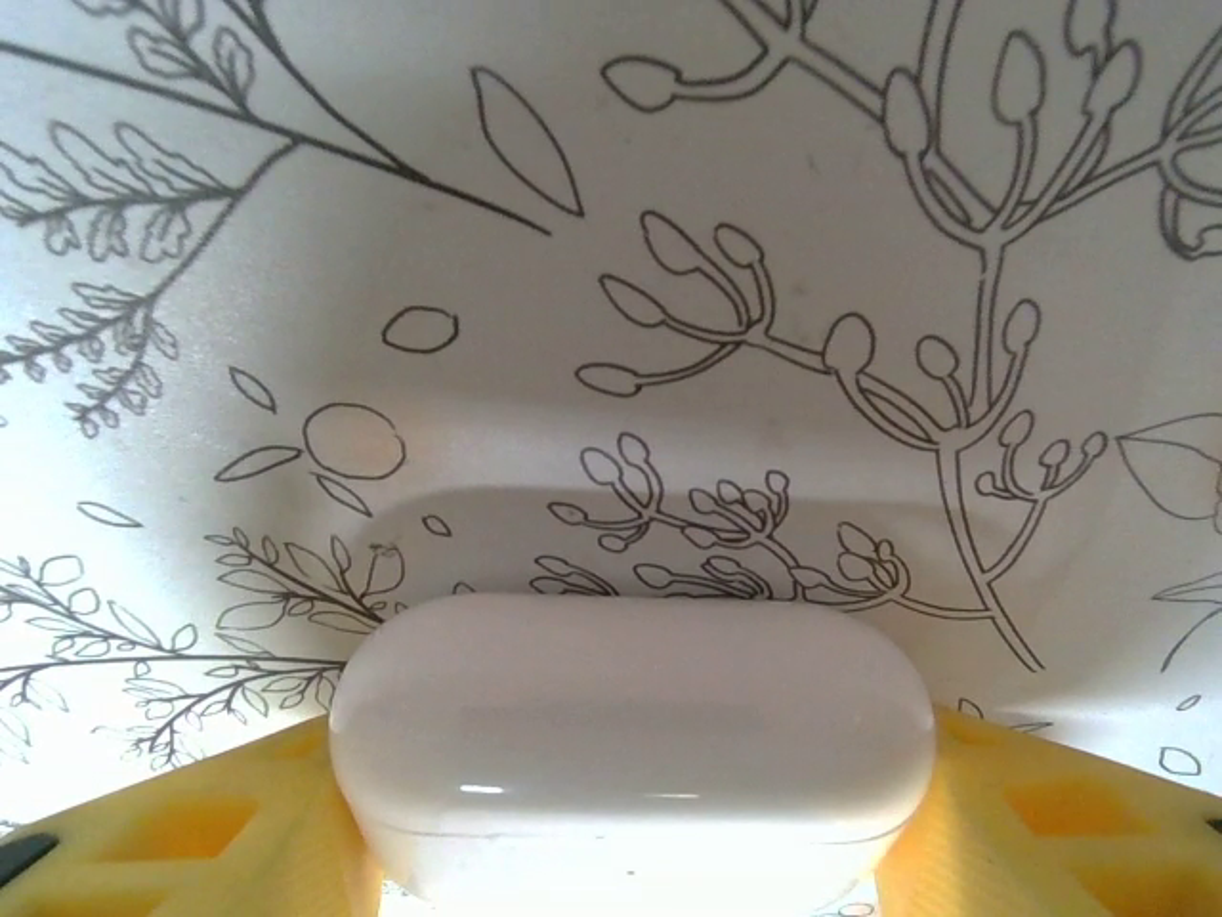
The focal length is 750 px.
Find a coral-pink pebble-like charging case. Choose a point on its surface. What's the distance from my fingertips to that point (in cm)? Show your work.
Where the fingertips would meet: at (626, 742), depth ≈ 9.3 cm
Coral-pink pebble-like charging case: at (545, 753), depth ≈ 6.6 cm
Ahead = object depth - fingertip depth = 6.6 - 9.3 = -2.7 cm
Right of the fingertips ≈ -0.8 cm
Down from the fingertips ≈ -0.9 cm
Distance = √(ahead² + right² + down²) = √((-2.7)² + (-0.8)² + (-0.9)²) = 3.0 cm
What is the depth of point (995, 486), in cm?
7.0
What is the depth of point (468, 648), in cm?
6.9
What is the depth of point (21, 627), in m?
0.08
